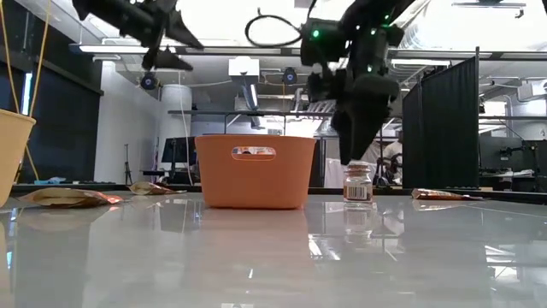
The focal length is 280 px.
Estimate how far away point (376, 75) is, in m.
0.33
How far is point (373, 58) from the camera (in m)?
0.41
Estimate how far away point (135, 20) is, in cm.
51.1
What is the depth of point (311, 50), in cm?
43.7
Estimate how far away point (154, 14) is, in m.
0.47
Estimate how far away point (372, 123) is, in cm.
36.9
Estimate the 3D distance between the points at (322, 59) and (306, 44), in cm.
3.5
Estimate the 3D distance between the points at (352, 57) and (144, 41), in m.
0.39
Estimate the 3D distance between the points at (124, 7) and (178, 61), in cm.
13.3
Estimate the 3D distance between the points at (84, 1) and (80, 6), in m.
0.01
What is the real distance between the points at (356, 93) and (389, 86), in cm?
7.2
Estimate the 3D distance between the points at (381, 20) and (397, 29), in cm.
2.9
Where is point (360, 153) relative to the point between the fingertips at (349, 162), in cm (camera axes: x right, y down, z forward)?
0.4, -1.3, -3.9
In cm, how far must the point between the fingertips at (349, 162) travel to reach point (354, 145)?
4.7
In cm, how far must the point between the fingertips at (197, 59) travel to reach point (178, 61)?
4.8
